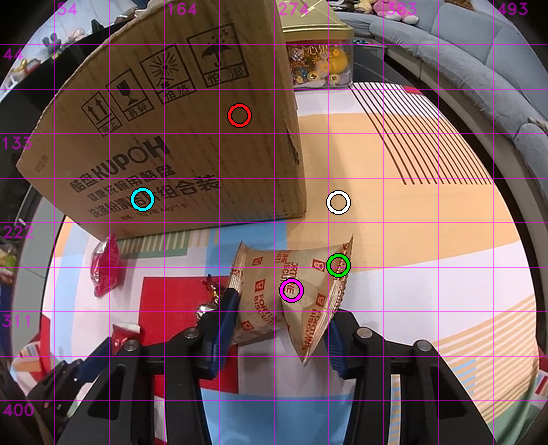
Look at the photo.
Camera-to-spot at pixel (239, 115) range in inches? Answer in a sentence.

The camera sees the spot at pixel (239, 115) at a depth of 3.0 inches.

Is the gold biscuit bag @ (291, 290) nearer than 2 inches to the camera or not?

no

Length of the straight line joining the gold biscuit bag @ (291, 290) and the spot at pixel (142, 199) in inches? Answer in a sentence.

Taking depth into account, the gold biscuit bag @ (291, 290) and the spot at pixel (142, 199) are 4.5 inches apart.

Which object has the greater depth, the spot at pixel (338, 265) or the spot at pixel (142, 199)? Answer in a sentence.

Of the spot at pixel (338, 265) and the spot at pixel (142, 199), the one farther from the camera is the spot at pixel (142, 199).

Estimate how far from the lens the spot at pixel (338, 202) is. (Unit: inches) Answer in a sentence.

Measured from the camera, the spot at pixel (338, 202) is 6.3 inches away.

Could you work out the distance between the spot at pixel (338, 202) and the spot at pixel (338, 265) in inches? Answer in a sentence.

The actual distance between the spot at pixel (338, 202) and the spot at pixel (338, 265) is close to 3.1 inches.

